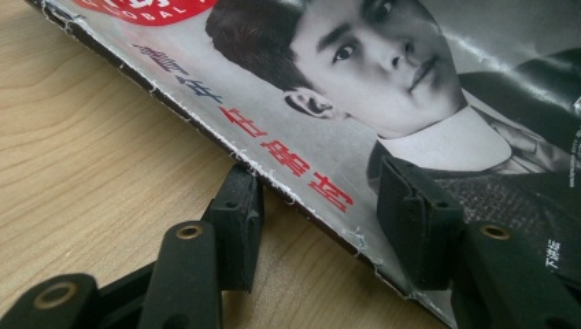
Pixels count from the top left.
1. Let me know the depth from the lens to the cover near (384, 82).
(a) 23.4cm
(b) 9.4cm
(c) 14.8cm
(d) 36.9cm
c
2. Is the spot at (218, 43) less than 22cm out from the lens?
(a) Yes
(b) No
a
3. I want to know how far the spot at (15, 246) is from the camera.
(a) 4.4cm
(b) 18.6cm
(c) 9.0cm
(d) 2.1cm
c
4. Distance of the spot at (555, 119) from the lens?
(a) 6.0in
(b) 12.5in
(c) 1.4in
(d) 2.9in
a
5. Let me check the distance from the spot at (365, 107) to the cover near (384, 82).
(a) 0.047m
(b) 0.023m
b
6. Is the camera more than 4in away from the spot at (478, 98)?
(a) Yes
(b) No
a
